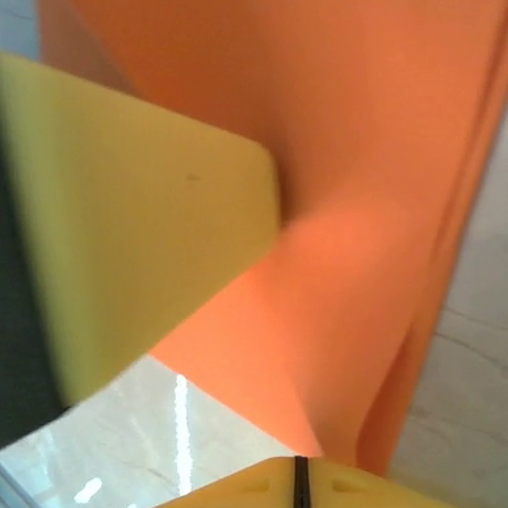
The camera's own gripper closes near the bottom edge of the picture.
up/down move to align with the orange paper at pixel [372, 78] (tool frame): 2.7 in up.
